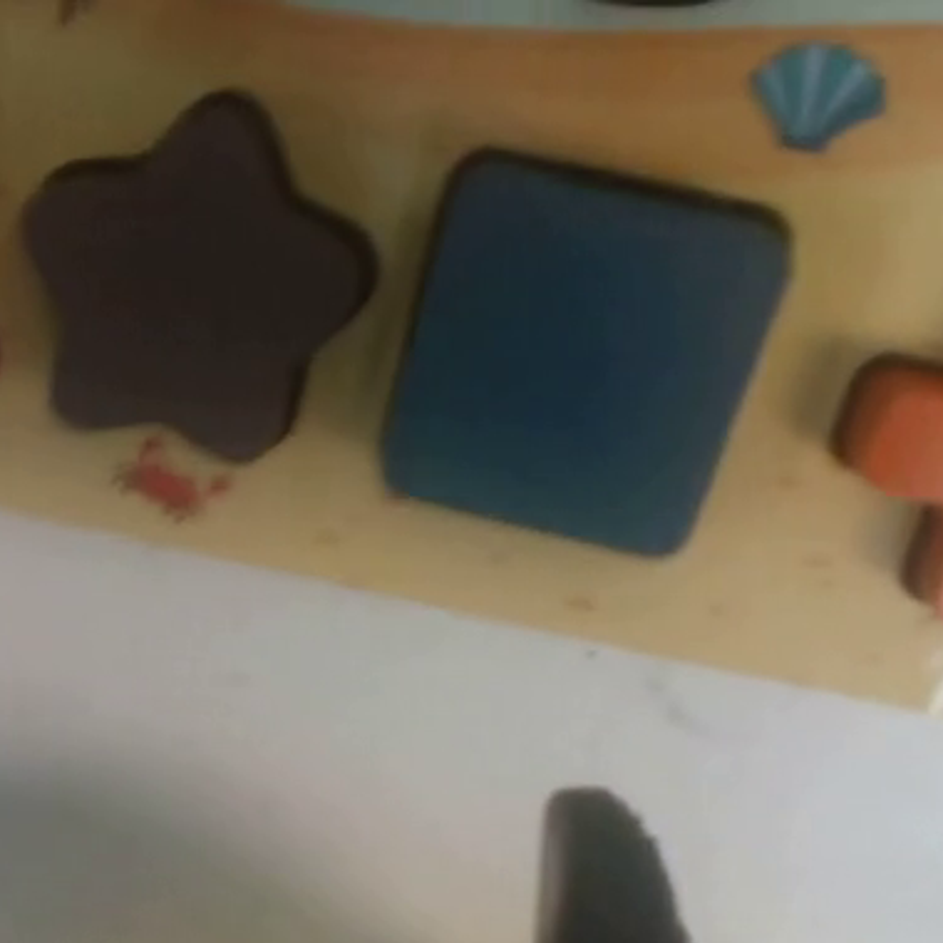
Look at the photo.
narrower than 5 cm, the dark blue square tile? yes
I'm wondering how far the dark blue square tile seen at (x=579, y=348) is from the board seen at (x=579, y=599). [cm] roughly 3.1 cm
